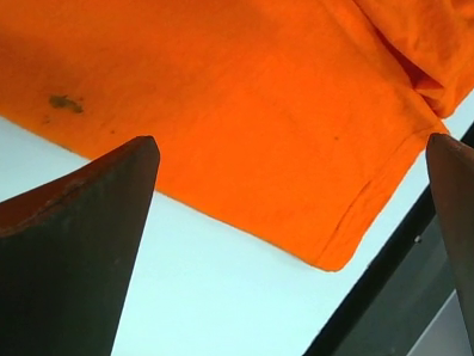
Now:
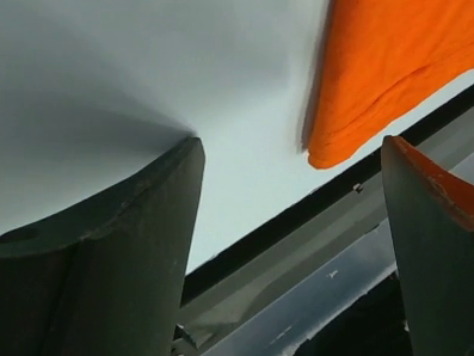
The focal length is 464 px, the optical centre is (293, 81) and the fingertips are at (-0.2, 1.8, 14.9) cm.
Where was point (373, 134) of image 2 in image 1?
[363, 231]
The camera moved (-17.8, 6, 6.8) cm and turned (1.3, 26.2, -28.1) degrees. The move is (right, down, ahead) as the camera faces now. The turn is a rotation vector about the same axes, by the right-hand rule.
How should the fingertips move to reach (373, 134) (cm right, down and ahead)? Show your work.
In image 1: (363, 231)
Lens distortion: small
Without the rotation = (363, 231) rotated by (-1.3, -26.2, 28.1) degrees = (63, 216)
Disparity in x = 63 - 373 = -310 px
Pixels from centre = 63 - 293 = -230 px
Depth = (focal length · move right - pixels from centre · move ahead) / disparity = (464 · (-17.8) - (-230) · 6.8) / (-310) = (-8259.2 - (-1564)) / (-310) = -6695.2 / (-310) = 21.6 cm
Right of the camera = (x - centre x) · depth / focal length = (373 - 293) · 21.6 / 464 = 3.7 cm
Down from the camera = (y - centre y) · depth / focal length = (134 - 81) · 21.6 / 464 = 2.5 cm
From the fingertips = (right, down, depth) - fingertips = (3.7, 2.5, 21.6) - (-0.2, 1.8, 14.9) = (3.9, 0.7, 6.7) cm
Between the fingers? no
